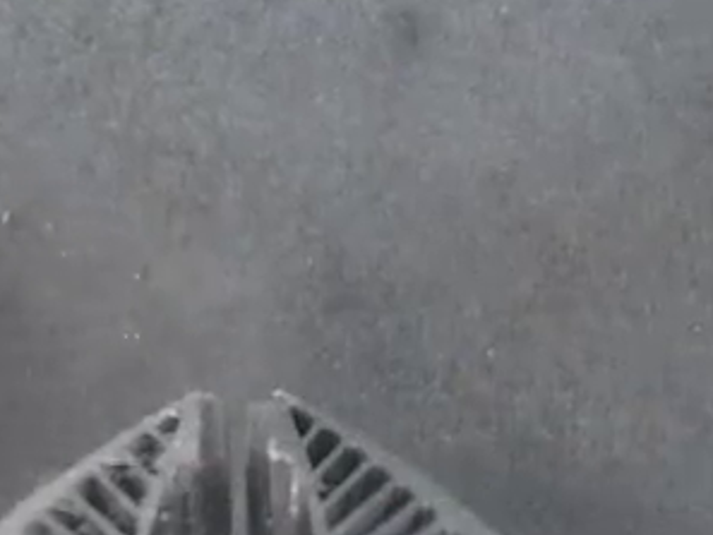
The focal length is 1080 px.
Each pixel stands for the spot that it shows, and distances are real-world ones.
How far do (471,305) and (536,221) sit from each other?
16mm

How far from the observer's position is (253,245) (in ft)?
0.538

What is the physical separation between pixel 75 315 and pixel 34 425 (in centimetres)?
1.8

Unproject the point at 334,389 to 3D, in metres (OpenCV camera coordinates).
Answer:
(-0.003, 0.018, 0.157)

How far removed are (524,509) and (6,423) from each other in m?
0.077

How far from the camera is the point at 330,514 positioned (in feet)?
0.370

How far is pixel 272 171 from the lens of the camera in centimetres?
16.7

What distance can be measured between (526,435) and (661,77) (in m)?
0.057

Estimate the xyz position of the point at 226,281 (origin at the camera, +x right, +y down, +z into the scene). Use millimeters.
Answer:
(-20, 2, 163)

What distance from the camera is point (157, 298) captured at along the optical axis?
164mm

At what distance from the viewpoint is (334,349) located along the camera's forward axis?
15.8 cm

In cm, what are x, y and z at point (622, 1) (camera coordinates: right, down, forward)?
(4.1, -4.1, 16.7)

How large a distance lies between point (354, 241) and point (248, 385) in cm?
2.7

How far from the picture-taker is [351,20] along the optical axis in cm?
17.1

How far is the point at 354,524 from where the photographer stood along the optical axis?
109 millimetres

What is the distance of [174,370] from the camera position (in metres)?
0.160

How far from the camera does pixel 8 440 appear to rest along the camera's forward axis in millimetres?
161

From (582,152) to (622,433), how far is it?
0.137 ft
